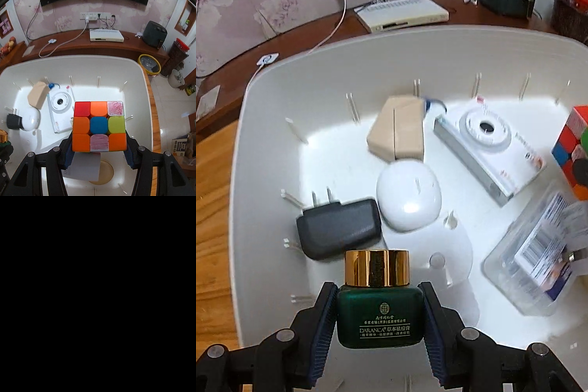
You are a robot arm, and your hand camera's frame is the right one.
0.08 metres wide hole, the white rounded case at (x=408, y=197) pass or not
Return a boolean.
true
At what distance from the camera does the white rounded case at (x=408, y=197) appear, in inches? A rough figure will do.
~6 inches
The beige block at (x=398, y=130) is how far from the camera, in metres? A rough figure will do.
~0.17 metres
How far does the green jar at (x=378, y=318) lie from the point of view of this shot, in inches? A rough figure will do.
~3 inches
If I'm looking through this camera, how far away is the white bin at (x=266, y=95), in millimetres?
~142 millimetres
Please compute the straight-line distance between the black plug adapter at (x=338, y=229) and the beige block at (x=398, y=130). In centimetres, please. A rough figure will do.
~9 centimetres
